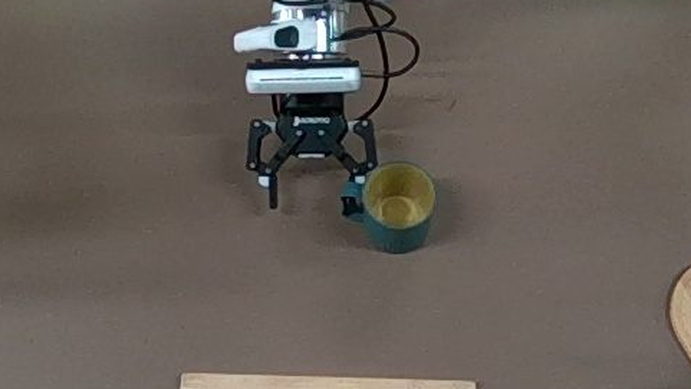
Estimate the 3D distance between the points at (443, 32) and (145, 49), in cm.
38.8
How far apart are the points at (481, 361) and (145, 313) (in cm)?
39.3
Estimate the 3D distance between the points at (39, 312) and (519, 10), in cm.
71.4
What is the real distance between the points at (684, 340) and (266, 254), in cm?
49.2
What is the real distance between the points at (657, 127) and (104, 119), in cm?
69.4
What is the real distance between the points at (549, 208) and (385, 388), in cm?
30.0
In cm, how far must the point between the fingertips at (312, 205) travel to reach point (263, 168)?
7.1
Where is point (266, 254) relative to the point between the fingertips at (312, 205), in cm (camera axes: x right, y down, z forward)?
-5.6, 5.8, 3.0
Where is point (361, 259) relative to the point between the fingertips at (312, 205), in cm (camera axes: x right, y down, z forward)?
5.7, 6.3, 2.8
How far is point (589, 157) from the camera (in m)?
1.165
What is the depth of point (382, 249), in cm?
111.9
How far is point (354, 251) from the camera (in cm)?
113.0
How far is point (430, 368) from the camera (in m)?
1.077
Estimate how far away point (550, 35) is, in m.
1.232
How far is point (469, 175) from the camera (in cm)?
116.1
